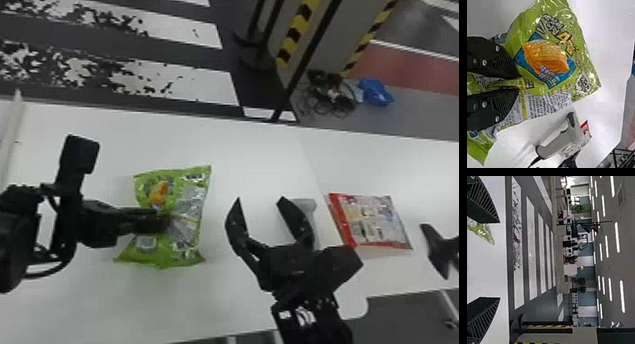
The gray scanner at x=559, y=142 — depth?
[A] 30.5 inches
[B] 19.6 inches
Answer: B
The surface at x=517, y=133 — depth?
[A] 10.1 inches
[B] 16.5 inches
Answer: B
The surface at x=597, y=137 — depth?
[A] 368.7 inches
[B] 37.0 inches
[C] 79.6 inches
[D] 171.3 inches
Answer: B
The surface at x=542, y=125 — depth?
[A] 29.6 inches
[B] 18.3 inches
Answer: B
